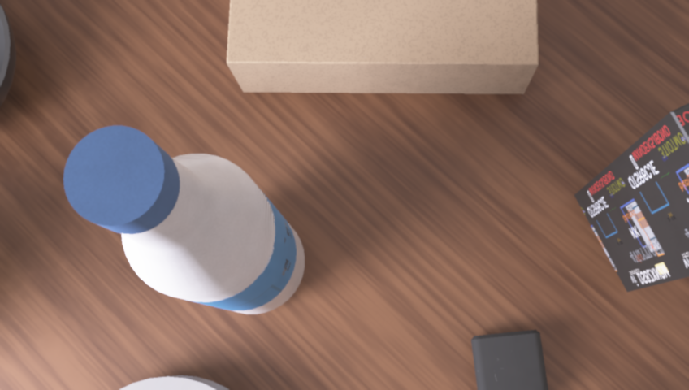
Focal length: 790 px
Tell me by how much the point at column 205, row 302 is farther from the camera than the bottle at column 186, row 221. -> 79 mm
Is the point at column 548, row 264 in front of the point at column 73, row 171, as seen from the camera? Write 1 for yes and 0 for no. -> 0
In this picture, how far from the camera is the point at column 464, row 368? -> 437 mm
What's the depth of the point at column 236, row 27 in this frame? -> 430 mm
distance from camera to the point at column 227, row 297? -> 336 mm
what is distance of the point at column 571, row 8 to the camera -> 473 mm
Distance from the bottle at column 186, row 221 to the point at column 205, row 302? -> 87 mm
